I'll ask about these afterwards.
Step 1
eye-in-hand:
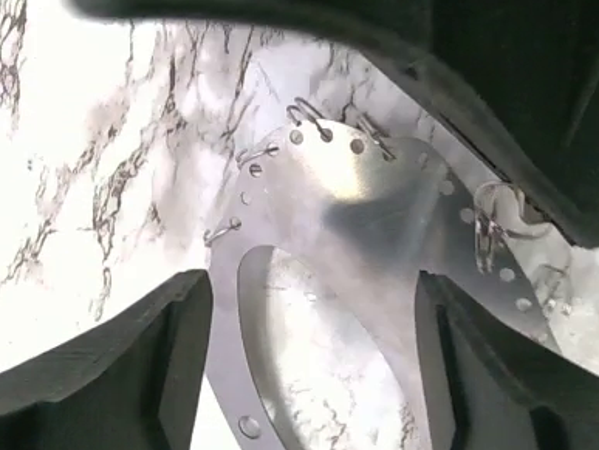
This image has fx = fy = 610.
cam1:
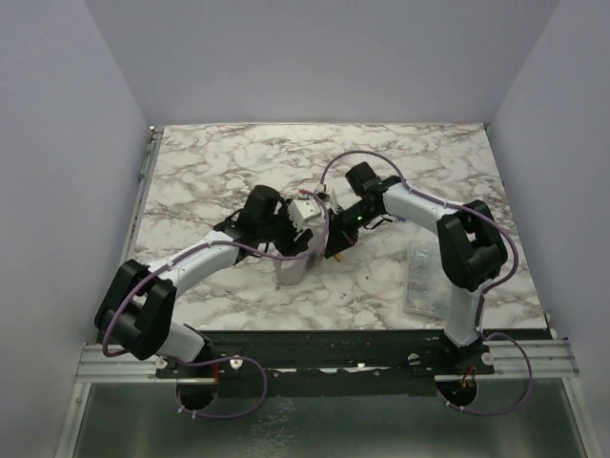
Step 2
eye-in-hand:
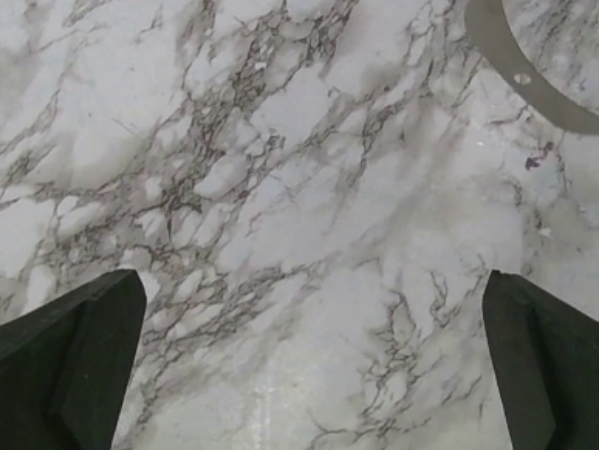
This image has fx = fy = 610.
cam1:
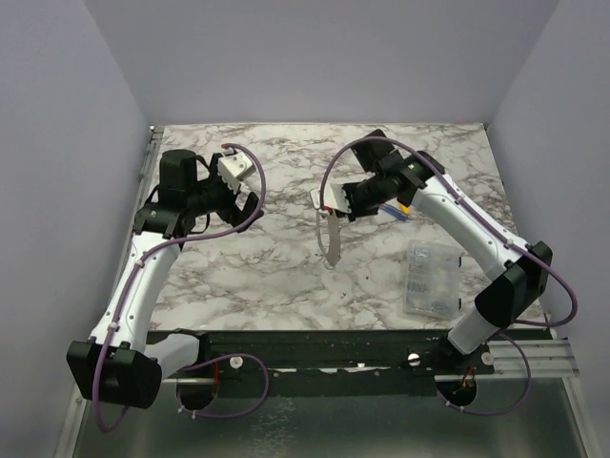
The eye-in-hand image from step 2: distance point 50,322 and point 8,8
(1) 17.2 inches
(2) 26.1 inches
1
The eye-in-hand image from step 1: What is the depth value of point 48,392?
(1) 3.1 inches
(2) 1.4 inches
1
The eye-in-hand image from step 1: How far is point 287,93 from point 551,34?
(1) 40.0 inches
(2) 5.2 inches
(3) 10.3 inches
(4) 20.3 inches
2
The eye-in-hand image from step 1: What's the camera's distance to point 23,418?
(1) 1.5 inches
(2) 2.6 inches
2
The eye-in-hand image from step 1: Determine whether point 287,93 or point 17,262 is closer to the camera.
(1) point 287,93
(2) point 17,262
1
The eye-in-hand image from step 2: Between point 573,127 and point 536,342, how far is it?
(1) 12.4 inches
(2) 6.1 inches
1
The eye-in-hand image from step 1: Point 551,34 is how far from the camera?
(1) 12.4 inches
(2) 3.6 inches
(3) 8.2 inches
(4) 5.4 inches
2
